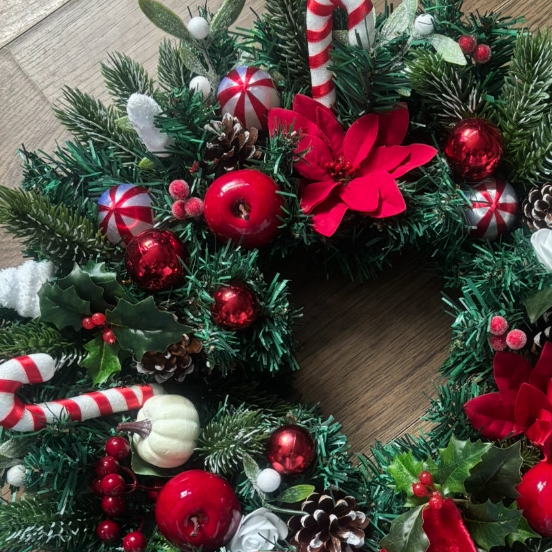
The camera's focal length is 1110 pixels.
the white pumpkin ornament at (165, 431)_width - 44 mm
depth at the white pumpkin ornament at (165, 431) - 649 mm
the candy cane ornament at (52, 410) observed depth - 640 mm
